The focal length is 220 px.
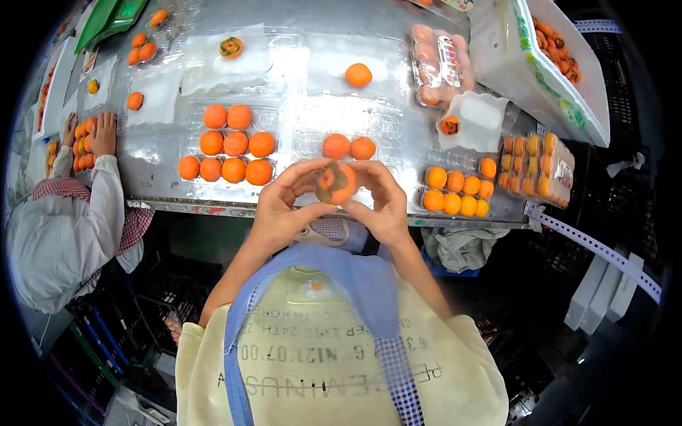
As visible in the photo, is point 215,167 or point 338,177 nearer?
point 338,177

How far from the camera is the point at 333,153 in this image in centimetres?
40.5

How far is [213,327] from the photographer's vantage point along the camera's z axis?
0.213 meters

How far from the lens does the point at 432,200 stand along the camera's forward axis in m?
0.449

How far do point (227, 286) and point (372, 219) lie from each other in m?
0.218

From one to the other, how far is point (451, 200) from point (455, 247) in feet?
2.023

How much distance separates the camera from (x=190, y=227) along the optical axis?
42.26 inches

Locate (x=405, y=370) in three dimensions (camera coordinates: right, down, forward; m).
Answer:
(0.058, 0.138, 0.146)

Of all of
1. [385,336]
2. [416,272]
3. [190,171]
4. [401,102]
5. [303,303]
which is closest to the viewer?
[385,336]

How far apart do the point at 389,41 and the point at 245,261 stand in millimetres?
498

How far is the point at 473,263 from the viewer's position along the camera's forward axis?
110.9cm

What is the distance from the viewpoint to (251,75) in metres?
0.349

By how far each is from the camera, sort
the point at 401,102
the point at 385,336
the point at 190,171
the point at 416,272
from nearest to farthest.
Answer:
1. the point at 385,336
2. the point at 416,272
3. the point at 190,171
4. the point at 401,102

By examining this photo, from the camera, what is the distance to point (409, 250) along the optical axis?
0.972ft

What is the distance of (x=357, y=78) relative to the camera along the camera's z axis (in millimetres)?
362

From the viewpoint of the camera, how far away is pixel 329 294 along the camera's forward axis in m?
0.234

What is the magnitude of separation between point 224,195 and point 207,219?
0.774 meters

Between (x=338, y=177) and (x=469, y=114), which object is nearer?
(x=338, y=177)

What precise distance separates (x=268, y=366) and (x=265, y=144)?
350 millimetres

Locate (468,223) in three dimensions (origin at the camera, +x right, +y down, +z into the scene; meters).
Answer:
(0.342, 0.032, 0.499)

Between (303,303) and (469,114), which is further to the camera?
(469,114)

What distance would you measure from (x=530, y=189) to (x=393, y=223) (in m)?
0.424

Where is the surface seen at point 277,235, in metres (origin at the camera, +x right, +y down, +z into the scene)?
(-0.069, 0.027, 0.241)
